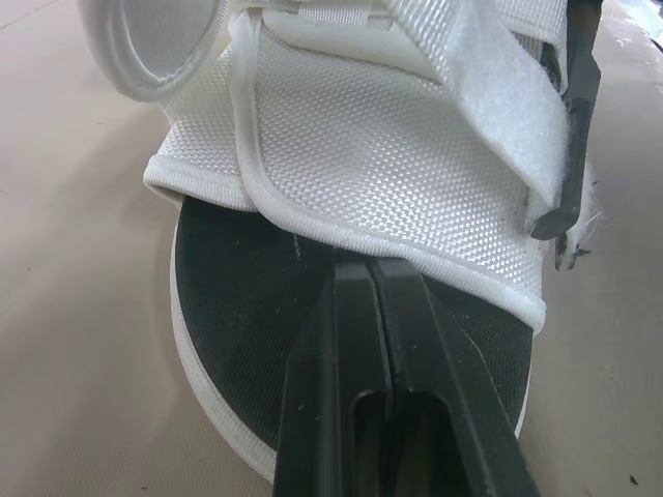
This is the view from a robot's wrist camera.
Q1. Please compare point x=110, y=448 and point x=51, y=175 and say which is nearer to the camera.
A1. point x=110, y=448

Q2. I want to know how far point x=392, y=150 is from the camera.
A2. 10 cm

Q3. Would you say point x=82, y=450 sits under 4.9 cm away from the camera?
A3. no

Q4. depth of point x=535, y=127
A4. 9 cm

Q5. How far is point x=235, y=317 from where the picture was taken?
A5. 9 cm

